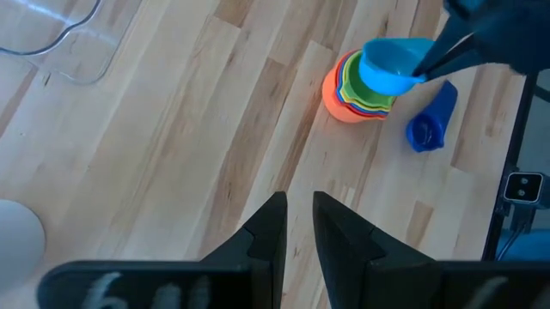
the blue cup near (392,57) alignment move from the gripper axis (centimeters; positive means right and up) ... (10, 6)
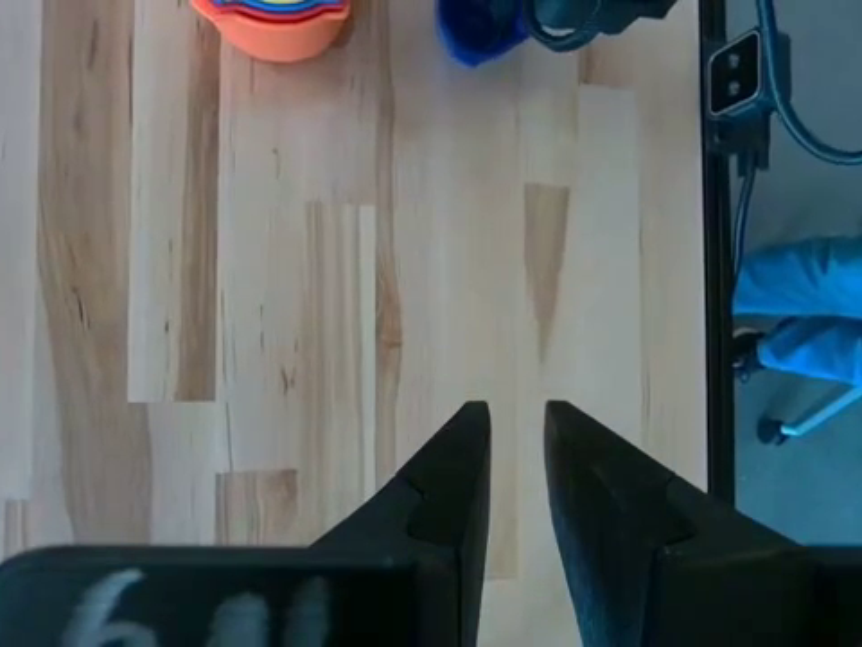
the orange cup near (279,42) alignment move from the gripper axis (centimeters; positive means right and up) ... (-11, 9)
